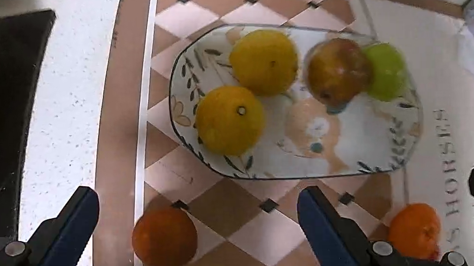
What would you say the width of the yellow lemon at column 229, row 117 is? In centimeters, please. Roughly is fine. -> Approximately 6 centimeters.
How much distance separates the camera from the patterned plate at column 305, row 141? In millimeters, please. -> Estimated at 270 millimeters.
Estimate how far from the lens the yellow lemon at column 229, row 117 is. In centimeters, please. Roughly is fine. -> The depth is 22 centimeters.
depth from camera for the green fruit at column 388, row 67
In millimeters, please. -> 242 millimeters.
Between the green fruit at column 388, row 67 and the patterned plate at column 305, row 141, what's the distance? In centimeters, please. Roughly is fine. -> Approximately 12 centimeters.
